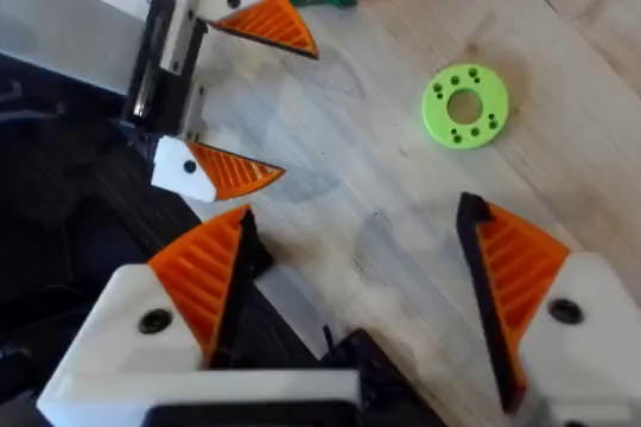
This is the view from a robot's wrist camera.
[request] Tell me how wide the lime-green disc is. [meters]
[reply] 0.089
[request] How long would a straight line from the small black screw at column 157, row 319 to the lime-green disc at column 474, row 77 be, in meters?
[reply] 0.413
